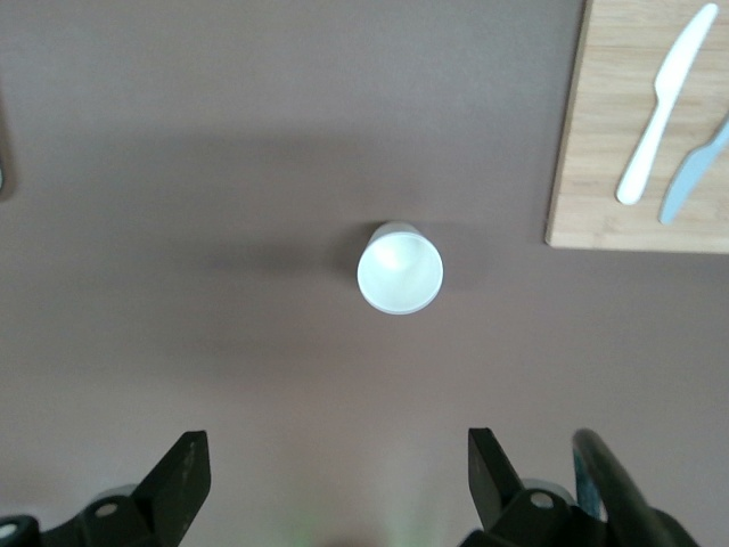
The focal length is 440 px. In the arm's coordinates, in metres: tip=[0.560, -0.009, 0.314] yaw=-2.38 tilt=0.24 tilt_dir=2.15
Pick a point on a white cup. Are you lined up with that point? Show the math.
White cup: at (401, 264)
Where the gripper would land: (366, 226)
Error right in the image ~ 0.035 m
Error up in the image ~ -0.034 m
Image right, in the arm's axes = (cos(yaw), sin(yaw)) = (cos(-2.38), sin(-2.38)) = (-0.724, -0.690)
Image up, in the arm's axes = (-sin(yaw), cos(yaw)) = (0.690, -0.724)
Move = error right * image right + error up * image up = 0.035 * (-0.724, -0.690) + (-0.034) * (0.690, -0.724) = (-0.049, 0.000) m
Target = tip + move = (0.560, -0.009) + (-0.049, 0.000) = (0.511, -0.009) m
Distance to move = sqrt((-0.049)**2 + 0.000**2) = 0.049 m
Lined up (within 0.02 m)? 0.049 >= 0.02, so no
